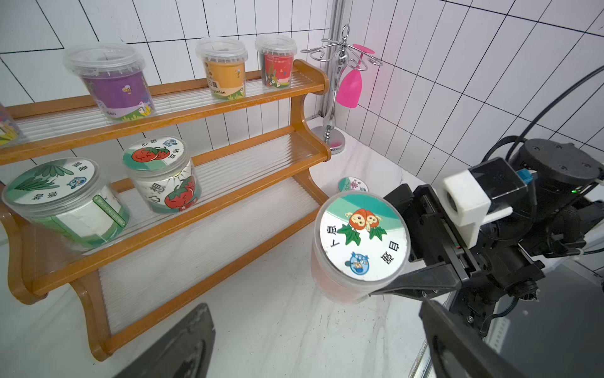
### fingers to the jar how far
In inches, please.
3.5 in

